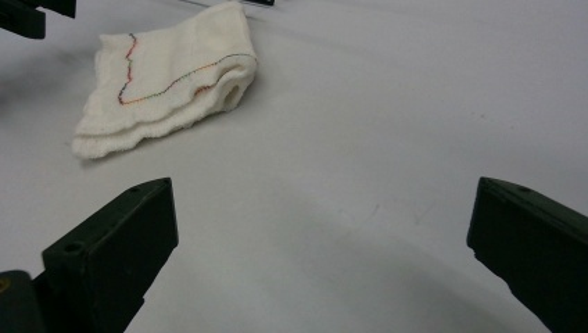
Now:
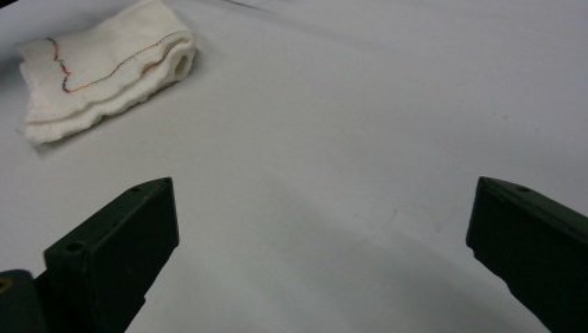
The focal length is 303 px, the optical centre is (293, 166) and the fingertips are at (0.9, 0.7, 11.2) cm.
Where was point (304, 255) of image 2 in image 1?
[292, 249]
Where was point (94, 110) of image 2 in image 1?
[140, 131]
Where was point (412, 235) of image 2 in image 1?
[393, 227]
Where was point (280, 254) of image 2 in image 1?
[271, 249]
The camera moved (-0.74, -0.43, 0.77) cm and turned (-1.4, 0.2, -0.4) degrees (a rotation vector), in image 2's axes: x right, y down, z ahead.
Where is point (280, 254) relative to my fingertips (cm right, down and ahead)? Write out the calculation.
Match in image 1: (271, 249)
Lens distortion: small
Corrected for the turn = (271, 249) rotated by (1.4, -0.2, 0.4) degrees = (270, 241)
Parallax in y = 241 - 254 = -13 px
Pixels from centre = 241 - 166 = 75 px
Depth = (focal length * move down - pixels from centre * move ahead) / parallax = (303 * (-0.43) - 75 * 0.77) / (-13) = (-130.29 - 57.75) / (-13) = -188.04 / (-13) = 14.5 cm
Right of the camera = (x - centre x) * depth / focal length = (280 - 293) * 14.5 / 303 = -0.6 cm
Down from the camera = (y - centre y) * depth / focal length = (254 - 166) * 14.5 / 303 = 4.2 cm
Offset = (right, down, depth) - fingertips = (-0.6, 4.2, 14.5) - (0.9, 0.7, 11.2) = (-1.5, 3.5, 3.3) cm
Between the fingers? no
